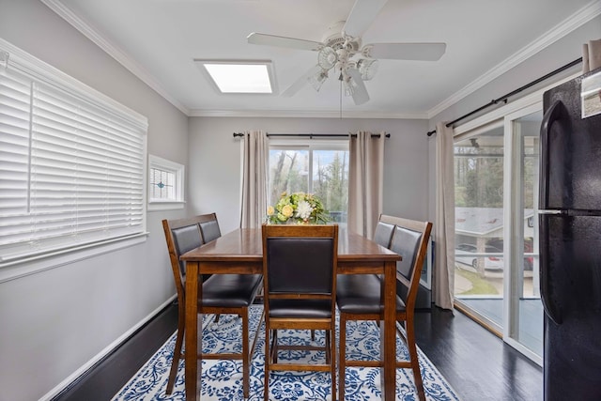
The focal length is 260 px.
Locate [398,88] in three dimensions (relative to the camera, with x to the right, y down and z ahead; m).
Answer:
(1.07, -1.22, 2.81)

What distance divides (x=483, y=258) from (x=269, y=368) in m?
2.74

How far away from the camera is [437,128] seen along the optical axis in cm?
308

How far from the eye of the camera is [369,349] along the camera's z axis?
2125mm

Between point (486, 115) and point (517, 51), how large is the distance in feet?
1.86

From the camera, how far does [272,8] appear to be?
165 centimetres

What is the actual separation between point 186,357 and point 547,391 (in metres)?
1.76

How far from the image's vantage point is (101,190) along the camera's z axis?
1990 mm

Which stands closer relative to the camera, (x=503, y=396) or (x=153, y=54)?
(x=503, y=396)

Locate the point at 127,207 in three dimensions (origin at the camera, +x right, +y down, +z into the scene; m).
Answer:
(-1.54, 0.06, 2.29)

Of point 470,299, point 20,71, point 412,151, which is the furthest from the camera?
point 412,151

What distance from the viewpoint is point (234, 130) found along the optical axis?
3.59 metres

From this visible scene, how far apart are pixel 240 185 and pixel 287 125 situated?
1.06 meters

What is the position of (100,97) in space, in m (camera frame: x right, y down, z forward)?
(-1.49, -0.77, 1.93)

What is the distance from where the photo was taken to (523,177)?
2240mm

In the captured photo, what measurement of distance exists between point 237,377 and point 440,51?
8.07 ft

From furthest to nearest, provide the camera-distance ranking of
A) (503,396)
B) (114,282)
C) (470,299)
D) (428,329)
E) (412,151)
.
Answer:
(412,151), (470,299), (428,329), (114,282), (503,396)

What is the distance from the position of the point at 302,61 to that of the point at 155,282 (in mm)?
2636

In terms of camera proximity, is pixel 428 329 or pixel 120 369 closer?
pixel 120 369

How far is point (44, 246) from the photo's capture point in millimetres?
1527

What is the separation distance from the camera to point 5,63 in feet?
4.25

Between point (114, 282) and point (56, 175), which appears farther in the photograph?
point (114, 282)

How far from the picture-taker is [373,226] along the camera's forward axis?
11.5 feet
